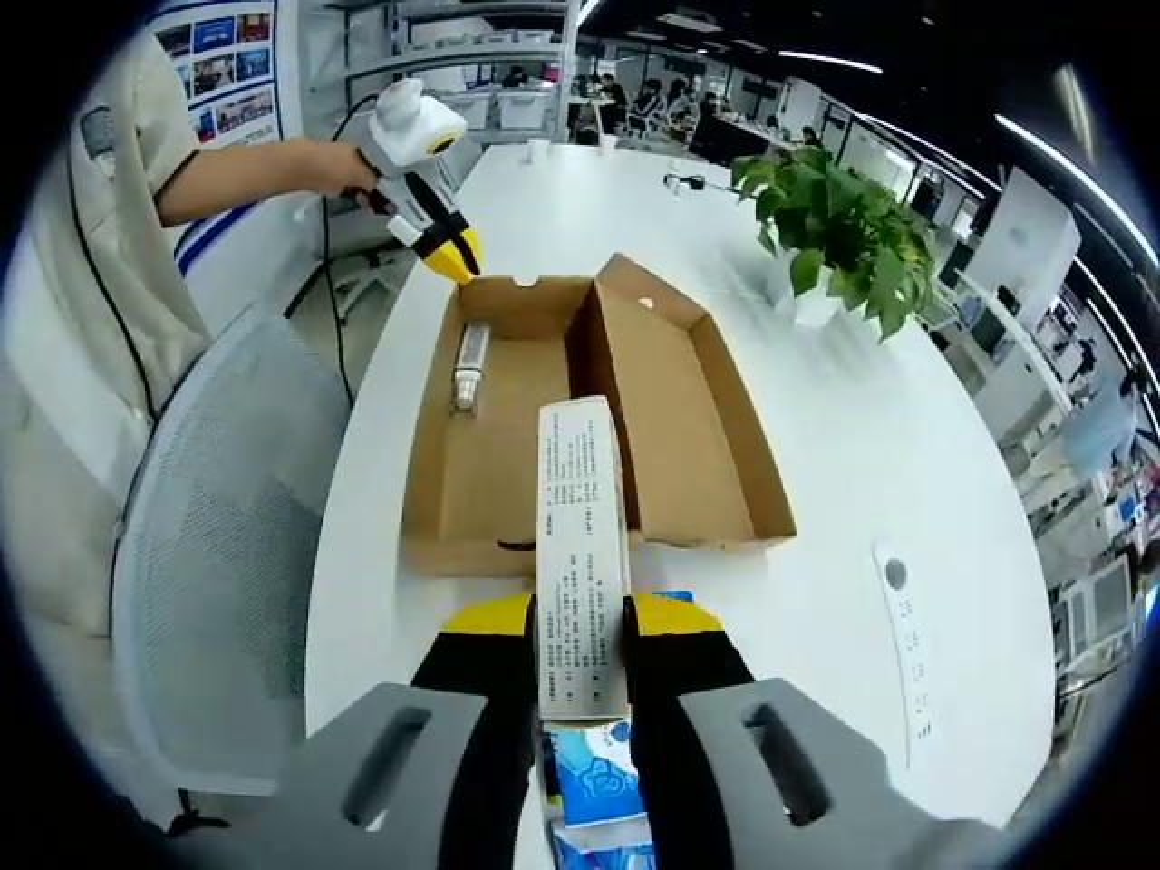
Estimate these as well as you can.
How much jaw opening does the long white carton require?
=> 0.029 m.
Estimate the distance between the camera and the long white carton.
=> 0.118 m.
